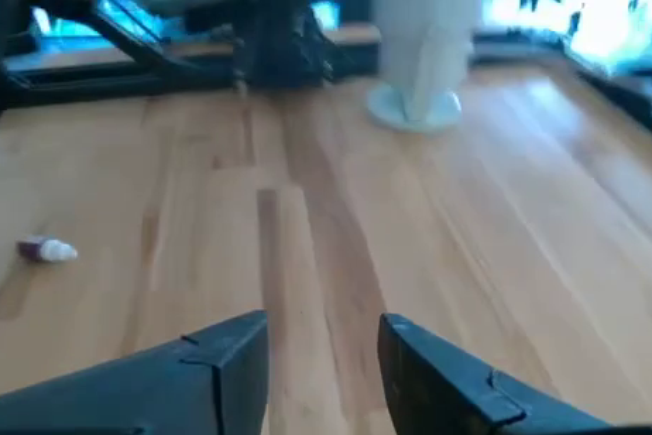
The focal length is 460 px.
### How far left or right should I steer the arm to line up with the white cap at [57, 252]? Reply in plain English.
To line the gripper up with the white cap at [57, 252], it needs to move 19.7 centimetres left.

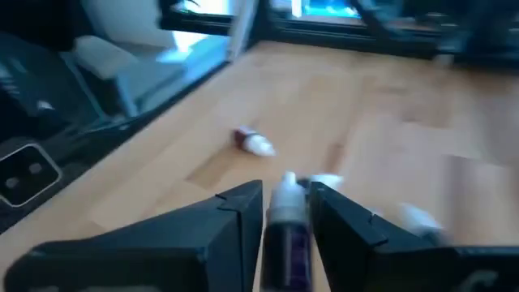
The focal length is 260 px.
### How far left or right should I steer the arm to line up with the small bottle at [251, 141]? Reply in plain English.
To line the gripper up with the small bottle at [251, 141], it needs to move 2.3 centimetres left.

